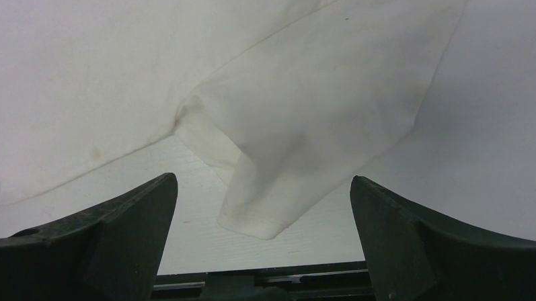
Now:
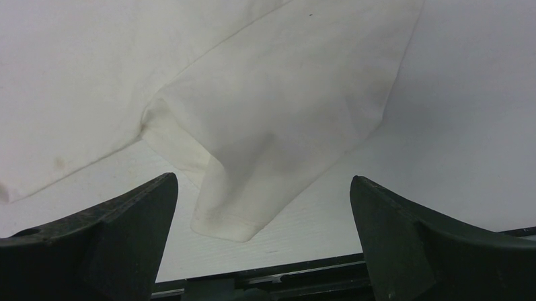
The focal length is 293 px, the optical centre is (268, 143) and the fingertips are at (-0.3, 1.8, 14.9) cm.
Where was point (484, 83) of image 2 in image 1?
[524, 92]
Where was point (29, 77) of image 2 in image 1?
[75, 71]
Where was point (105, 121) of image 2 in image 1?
[141, 115]
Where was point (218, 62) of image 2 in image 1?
[253, 62]
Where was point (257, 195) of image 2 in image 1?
[284, 195]
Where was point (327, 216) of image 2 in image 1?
[351, 220]
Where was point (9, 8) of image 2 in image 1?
[62, 6]
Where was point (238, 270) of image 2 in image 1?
[259, 268]
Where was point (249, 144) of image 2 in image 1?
[279, 143]
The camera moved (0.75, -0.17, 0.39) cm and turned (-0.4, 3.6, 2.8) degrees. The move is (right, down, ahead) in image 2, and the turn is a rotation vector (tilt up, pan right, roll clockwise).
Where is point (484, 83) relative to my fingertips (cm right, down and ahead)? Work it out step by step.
Same point in image 1: (524, 92)
Lens distortion: small
Without the rotation = (524, 92) rotated by (0.4, -3.6, -2.8) degrees = (491, 81)
Disparity in x = 491 − 484 = 7 px, too small to triangulate
Depth ≈ 18.5 cm
Right of the camera ≈ 13.8 cm
Down from the camera ≈ -3.9 cm
From the fingertips = (right, down, depth) − fingertips = (13.8, -3.9, 18.5) − (-0.3, 1.8, 14.9) = (14.1, -5.7, 3.6) cm
Between the fingers? no
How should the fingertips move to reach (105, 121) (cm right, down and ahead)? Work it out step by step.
Same point in image 1: (141, 115)
Lens distortion: small, but the parallax is too slight for a reliable depth
Depth ≈ 21.3 cm
Right of the camera ≈ -12.0 cm
Down from the camera ≈ -1.7 cm
From the fingertips = (right, down, depth) − fingertips = (-12.0, -1.7, 21.3) − (-0.3, 1.8, 14.9) = (-11.7, -3.5, 6.4) cm
Between the fingers? no
